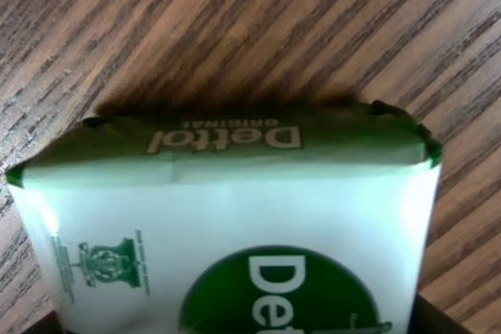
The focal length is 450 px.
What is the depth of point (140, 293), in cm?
6.2
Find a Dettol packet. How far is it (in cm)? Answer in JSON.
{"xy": [228, 227], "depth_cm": 5.8}
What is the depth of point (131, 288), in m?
0.061
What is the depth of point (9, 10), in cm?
7.4
